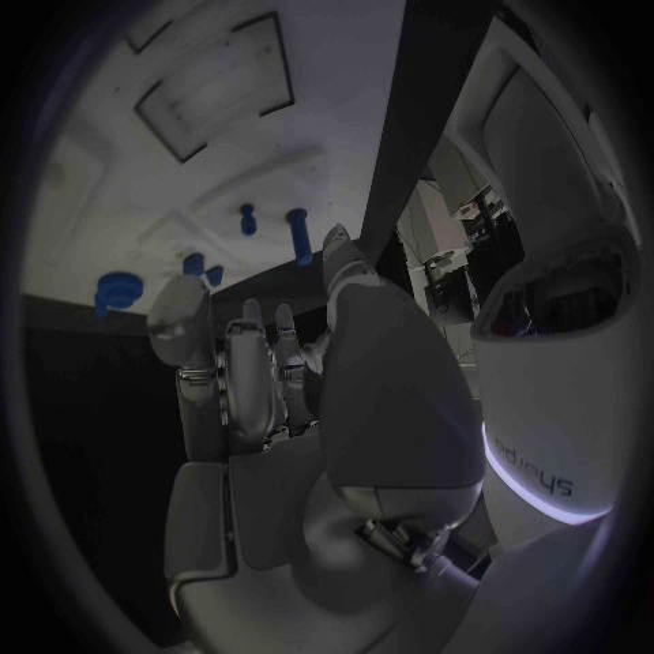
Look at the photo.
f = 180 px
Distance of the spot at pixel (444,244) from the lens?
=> roughly 49.8 inches
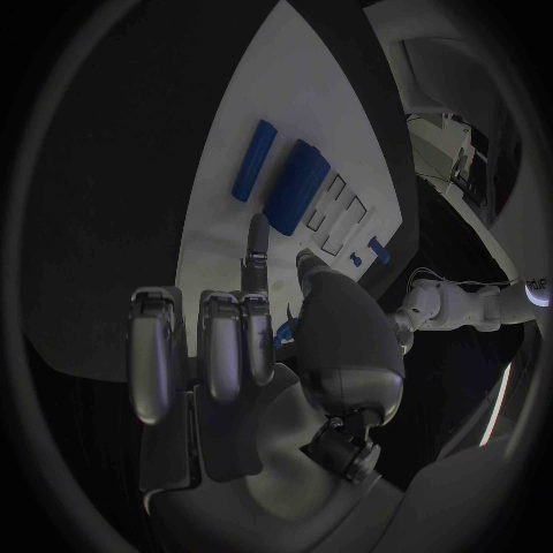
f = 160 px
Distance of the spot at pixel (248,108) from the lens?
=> roughly 3.3 inches
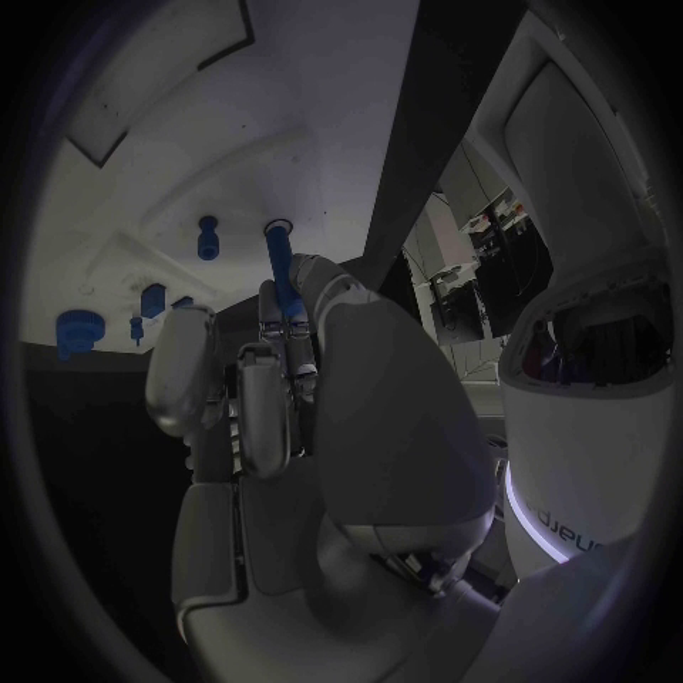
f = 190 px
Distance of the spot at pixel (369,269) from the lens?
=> roughly 11.9 inches
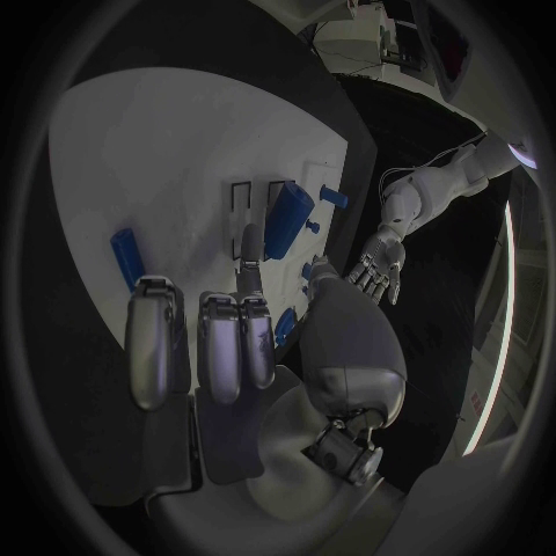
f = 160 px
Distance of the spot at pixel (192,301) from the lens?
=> roughly 5.2 inches
